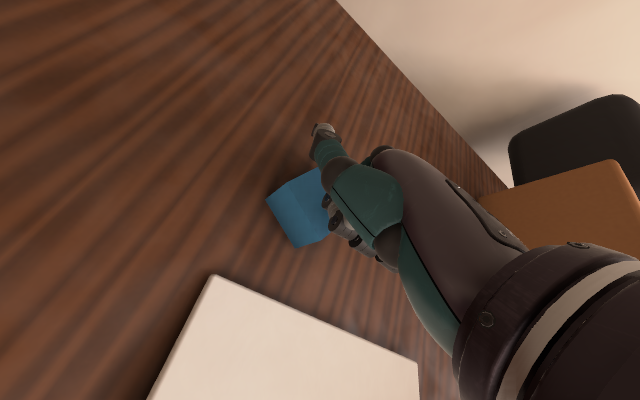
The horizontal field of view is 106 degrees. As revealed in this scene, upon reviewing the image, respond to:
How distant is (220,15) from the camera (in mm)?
246

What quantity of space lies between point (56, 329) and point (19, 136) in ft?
0.352

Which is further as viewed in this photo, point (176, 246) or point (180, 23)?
point (180, 23)

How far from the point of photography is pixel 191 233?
170mm

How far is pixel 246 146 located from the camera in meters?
0.217

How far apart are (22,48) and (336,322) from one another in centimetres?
28.7

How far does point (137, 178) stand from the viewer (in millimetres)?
162

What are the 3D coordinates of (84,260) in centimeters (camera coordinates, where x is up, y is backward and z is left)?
(-3.4, -13.6, 13.1)

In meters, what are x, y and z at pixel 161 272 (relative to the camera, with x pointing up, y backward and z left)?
(-0.046, -0.154, 0.100)

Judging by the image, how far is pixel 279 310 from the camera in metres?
0.180

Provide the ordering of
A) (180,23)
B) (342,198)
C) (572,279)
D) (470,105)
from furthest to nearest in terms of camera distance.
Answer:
(470,105) > (180,23) > (342,198) > (572,279)

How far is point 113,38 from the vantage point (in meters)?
0.181

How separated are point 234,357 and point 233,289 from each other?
0.131ft

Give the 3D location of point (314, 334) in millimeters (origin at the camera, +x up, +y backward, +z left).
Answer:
(-104, -188, 4)

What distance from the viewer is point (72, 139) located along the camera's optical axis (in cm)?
14.9

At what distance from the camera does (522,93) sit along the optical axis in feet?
2.174

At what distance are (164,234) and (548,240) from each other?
1.503ft

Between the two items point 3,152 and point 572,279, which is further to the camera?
point 3,152

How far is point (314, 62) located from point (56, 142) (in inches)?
10.42

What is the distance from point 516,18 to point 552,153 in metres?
0.314

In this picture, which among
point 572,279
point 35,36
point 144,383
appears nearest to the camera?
point 572,279

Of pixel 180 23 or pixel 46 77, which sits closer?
pixel 46 77

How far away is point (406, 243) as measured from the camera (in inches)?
3.42
